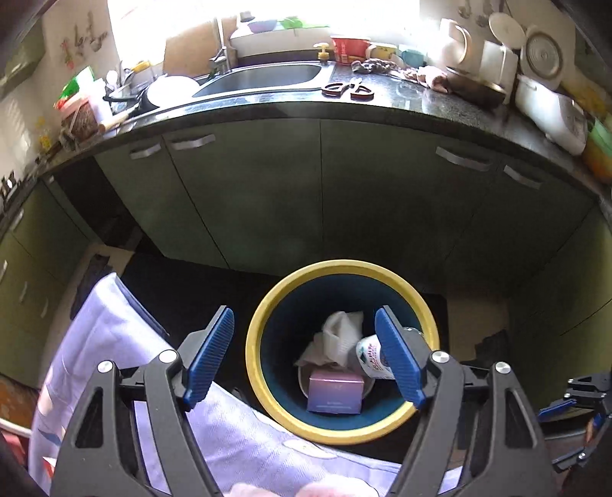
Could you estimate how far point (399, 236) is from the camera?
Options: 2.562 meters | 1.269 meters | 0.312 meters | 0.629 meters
0.629 meters
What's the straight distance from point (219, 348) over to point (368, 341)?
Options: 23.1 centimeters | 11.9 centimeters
23.1 centimeters
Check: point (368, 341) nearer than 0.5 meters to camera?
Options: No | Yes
Yes
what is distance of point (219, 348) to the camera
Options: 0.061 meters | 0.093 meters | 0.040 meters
0.093 meters
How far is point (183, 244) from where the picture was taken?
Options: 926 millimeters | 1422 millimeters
926 millimeters
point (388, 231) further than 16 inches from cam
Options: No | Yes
Yes
